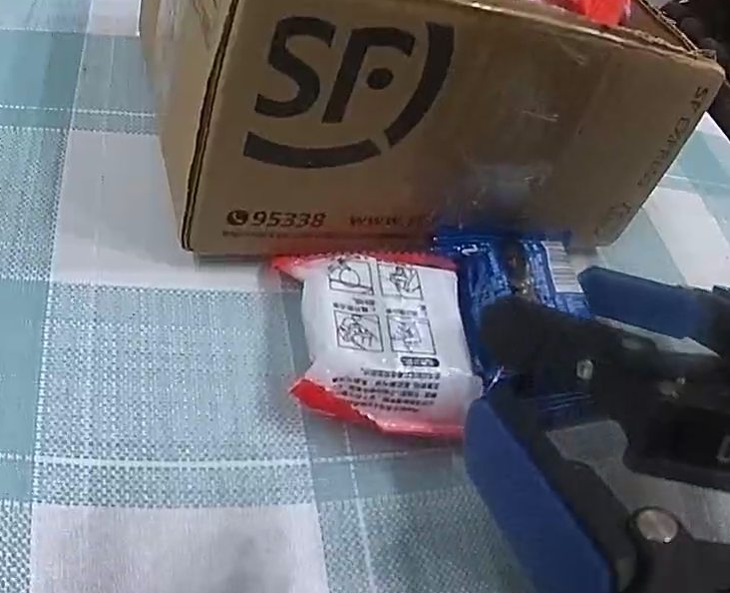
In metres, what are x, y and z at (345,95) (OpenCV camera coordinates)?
(-0.004, -0.055, 0.162)

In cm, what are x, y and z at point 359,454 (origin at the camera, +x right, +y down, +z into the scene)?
(0.0, 4.8, 18.5)

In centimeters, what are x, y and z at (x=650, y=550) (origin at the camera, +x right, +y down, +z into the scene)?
(4.2, 3.6, 7.4)

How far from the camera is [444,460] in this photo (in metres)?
0.193

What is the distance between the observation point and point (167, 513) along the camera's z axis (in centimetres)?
15.2

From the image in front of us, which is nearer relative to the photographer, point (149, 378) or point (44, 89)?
point (149, 378)

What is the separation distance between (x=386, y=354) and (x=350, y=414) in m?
0.020

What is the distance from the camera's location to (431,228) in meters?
0.219

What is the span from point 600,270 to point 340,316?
4.81 inches

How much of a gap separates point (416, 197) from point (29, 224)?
134 millimetres

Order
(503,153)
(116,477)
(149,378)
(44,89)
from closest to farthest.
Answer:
(116,477) < (149,378) < (503,153) < (44,89)

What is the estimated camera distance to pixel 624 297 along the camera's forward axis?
9.12 inches

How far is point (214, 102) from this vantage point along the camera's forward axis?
154mm

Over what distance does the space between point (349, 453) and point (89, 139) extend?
0.516 ft

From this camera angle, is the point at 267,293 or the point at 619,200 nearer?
the point at 267,293

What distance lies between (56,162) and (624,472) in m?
0.247

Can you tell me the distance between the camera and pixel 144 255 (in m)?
0.199

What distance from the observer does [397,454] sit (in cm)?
18.9

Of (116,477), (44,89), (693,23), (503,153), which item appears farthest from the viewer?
(693,23)

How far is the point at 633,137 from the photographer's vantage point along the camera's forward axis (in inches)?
8.43

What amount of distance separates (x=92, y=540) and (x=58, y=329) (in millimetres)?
67

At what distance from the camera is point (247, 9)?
0.133m
